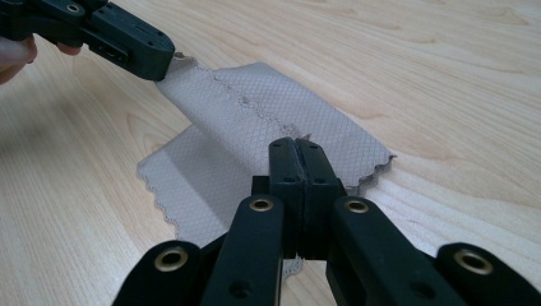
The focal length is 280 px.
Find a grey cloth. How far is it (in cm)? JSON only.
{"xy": [249, 107], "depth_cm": 14.1}
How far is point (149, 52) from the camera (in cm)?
14.5
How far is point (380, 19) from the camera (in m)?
0.259
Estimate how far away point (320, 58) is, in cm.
23.8
